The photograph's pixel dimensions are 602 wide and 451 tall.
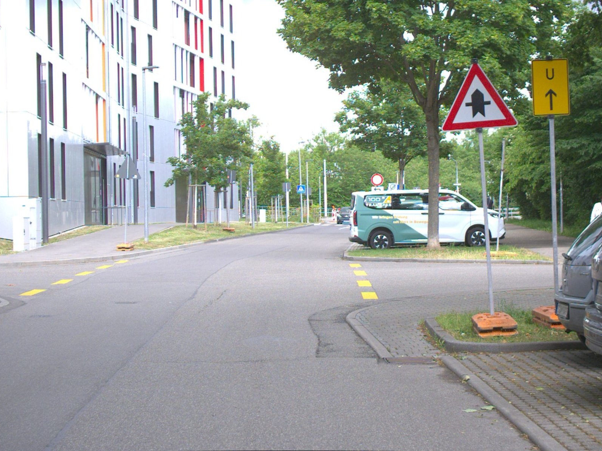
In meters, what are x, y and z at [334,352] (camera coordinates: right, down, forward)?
(0.36, 1.34, 13.74)

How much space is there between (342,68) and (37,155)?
1247 centimetres

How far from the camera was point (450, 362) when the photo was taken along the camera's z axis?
12.7m

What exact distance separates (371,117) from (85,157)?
53.9 ft

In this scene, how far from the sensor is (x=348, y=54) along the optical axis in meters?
33.9

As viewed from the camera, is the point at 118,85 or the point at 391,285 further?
the point at 118,85

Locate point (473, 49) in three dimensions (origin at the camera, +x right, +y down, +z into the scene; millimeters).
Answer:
(4497, -4560, 33660)

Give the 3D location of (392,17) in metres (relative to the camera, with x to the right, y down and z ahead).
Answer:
(2.32, -5.22, 32.46)

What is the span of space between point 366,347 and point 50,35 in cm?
3324

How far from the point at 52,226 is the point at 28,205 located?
2.03 metres

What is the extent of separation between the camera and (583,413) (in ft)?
31.0

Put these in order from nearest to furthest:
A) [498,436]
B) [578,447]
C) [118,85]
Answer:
[578,447] → [498,436] → [118,85]

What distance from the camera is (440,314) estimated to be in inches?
692

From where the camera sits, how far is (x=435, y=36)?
32438 millimetres

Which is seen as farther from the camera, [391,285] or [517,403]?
[391,285]

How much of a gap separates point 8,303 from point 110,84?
43100 mm

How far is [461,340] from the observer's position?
1374 cm

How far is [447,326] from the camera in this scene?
49.1 ft

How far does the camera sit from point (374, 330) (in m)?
15.7

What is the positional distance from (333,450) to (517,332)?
601cm

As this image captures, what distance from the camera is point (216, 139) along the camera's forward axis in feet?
185

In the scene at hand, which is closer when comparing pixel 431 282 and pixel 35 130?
pixel 431 282

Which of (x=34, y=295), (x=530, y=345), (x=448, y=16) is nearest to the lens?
(x=530, y=345)
